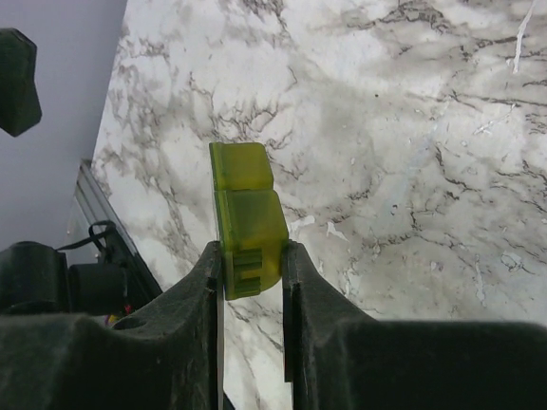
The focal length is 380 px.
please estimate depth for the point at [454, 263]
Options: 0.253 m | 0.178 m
0.178 m
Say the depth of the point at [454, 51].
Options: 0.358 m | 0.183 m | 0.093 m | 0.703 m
0.183 m
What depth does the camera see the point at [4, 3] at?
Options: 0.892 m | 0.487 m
0.487 m
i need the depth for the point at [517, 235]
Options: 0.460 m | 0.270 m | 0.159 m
0.159 m
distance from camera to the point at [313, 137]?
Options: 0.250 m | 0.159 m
0.250 m
